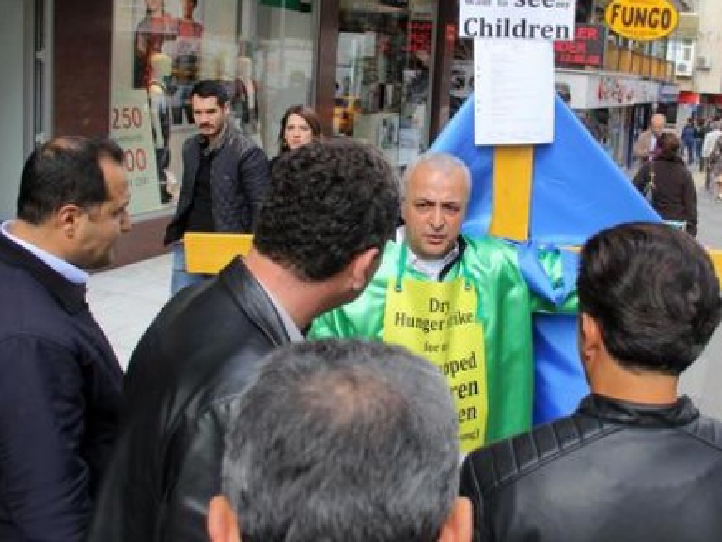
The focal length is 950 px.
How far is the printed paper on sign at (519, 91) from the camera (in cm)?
320.3
